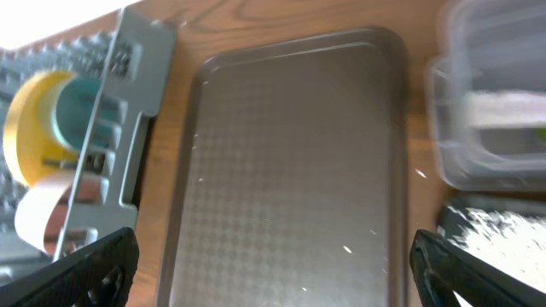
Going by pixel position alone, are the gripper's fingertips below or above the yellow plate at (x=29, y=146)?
The gripper's fingertips appear below the yellow plate at (x=29, y=146) in the picture.

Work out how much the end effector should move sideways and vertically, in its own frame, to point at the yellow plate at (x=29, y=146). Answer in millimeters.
Move the gripper 325 mm to the left and 74 mm down.

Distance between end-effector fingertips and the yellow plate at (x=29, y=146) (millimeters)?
Something like 425 mm.

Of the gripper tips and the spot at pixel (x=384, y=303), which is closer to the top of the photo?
The gripper tips are closer to the top edge than the spot at pixel (x=384, y=303).

